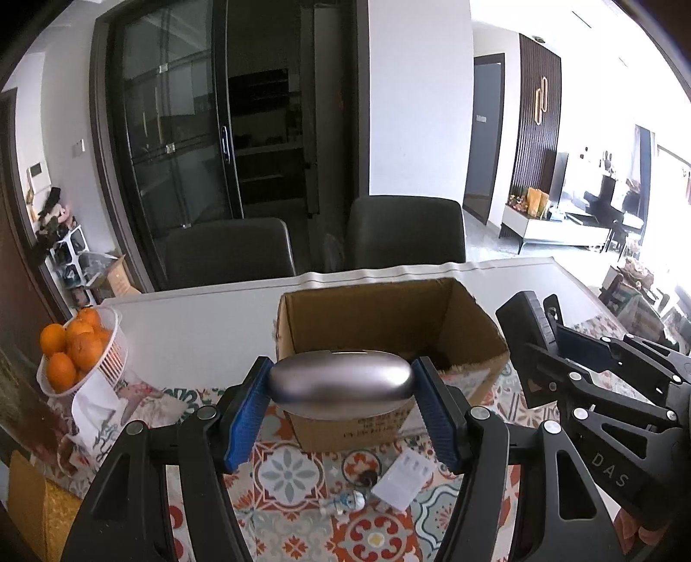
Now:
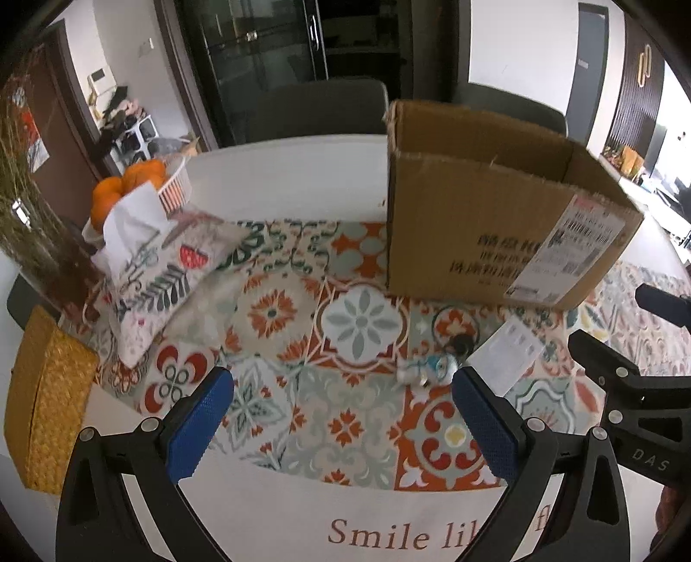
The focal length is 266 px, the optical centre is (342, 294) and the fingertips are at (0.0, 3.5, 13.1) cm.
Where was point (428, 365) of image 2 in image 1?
[341, 502]
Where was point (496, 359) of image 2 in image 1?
[394, 486]
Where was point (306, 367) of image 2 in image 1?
[256, 512]
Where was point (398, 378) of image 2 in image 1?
[321, 512]
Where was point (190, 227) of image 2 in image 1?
[139, 406]
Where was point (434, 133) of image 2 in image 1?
[320, 314]
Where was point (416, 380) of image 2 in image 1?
[335, 512]
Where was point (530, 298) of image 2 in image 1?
[420, 431]
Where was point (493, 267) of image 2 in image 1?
[377, 428]
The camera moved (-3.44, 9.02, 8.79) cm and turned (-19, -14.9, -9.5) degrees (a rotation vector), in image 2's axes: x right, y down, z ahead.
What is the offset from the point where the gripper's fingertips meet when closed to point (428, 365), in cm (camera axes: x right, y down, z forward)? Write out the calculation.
Match in image 1: (341, 502)
Lens distortion: too large to triangulate
Depth by eye ≈ 20.1 cm
Right of the camera ≈ 6.9 cm
Down from the camera ≈ 5.8 cm
From the fingertips = (right, down, depth) - fingertips = (6.9, 5.8, 20.1) - (0.0, 3.5, 13.1) = (6.9, 2.3, 7.0) cm
Is that point where the fingertips would close? no
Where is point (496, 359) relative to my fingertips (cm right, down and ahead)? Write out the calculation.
Match in image 1: (394, 486)
Lens distortion: too large to triangulate
Depth by eye ≈ 20.1 cm
Right of the camera ≈ 13.5 cm
Down from the camera ≈ 5.7 cm
From the fingertips = (right, down, depth) - fingertips = (13.5, 5.7, 20.1) - (0.0, 3.5, 13.1) = (13.5, 2.2, 7.0) cm
Is that point where the fingertips would close? no
